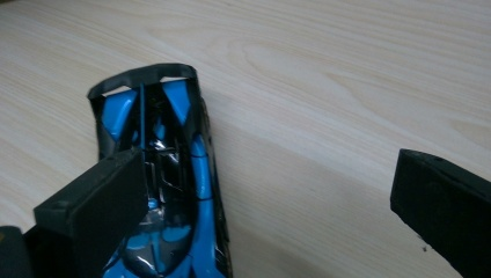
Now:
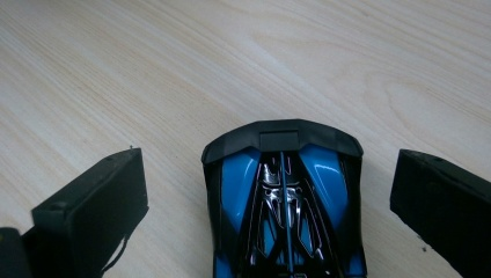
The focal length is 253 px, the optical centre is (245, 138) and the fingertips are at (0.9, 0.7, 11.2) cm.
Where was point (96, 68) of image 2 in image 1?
[25, 69]
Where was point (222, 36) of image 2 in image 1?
[125, 34]
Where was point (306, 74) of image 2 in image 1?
[185, 49]
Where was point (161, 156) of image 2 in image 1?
[74, 119]
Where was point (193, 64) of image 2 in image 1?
[102, 55]
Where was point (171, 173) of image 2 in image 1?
[83, 129]
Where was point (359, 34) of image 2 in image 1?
[225, 18]
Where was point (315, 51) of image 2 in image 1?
[193, 33]
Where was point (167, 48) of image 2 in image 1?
[82, 47]
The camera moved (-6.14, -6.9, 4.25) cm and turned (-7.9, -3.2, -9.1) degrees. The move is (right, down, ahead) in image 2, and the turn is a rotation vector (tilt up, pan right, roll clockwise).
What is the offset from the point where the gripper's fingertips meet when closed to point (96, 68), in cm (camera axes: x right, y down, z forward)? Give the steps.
Same point in image 1: (25, 69)
Lens distortion: small
Without the rotation = (25, 69) rotated by (7.9, 3.2, 9.1) degrees = (53, 0)
Shift in y = 0 − 68 = -68 px
Pixels from centre = 0 − 138 = -138 px
Depth = (focal length × move down − pixels from centre × move ahead) / shift = (253 × (-6.9) − (-138) × 4.25) / (-68) = (-1745.7 − (-586.5)) / (-68) = -1159.2 / (-68) = 17.0 cm
Right of the camera = (x − centre x) × depth / focal length = (96 − 245) × 17.0 / 253 = -10.0 cm
Down from the camera = (y − centre y) × depth / focal length = (68 − 138) × 17.0 / 253 = -4.7 cm
From the fingertips = (right, down, depth) − fingertips = (-10.0, -4.7, 17.0) − (0.9, 0.7, 11.2) = (-10.9, -5.4, 5.8) cm
Between the fingers? no
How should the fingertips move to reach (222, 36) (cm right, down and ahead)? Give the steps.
Same point in image 1: (125, 34)
Lens distortion: small
Without the rotation = (125, 34) rotated by (7.9, 3.2, 9.1) degrees = (155, -24)
Shift in x = 155 − 222 = -67 px
Pixels from centre = 155 − 245 = -90 px
Depth = (focal length × move right − pixels from centre × move ahead) / shift = (253 × (-6.14) − (-90) × 4.25) / (-67) = (-1553.42 − (-382.5)) / (-67) = -1170.92 / (-67) = 17.5 cm
Right of the camera = (x − centre x) × depth / focal length = (222 − 245) × 17.5 / 253 = -1.6 cm
Down from the camera = (y − centre y) × depth / focal length = (36 − 138) × 17.5 / 253 = -7.1 cm
From the fingertips = (right, down, depth) − fingertips = (-1.6, -7.1, 17.5) − (0.9, 0.7, 11.2) = (-2.5, -7.8, 6.3) cm
Between the fingers? no
